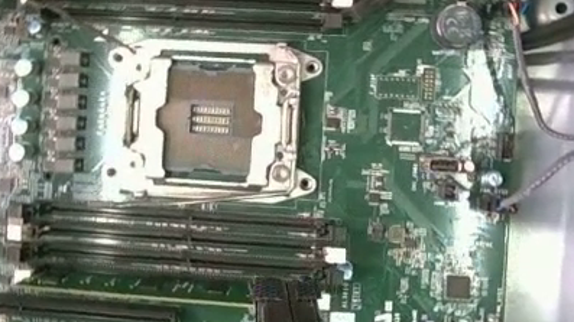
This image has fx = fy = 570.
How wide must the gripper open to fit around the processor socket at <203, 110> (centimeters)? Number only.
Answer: 9.2
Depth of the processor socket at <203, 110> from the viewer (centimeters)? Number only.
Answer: 27.5
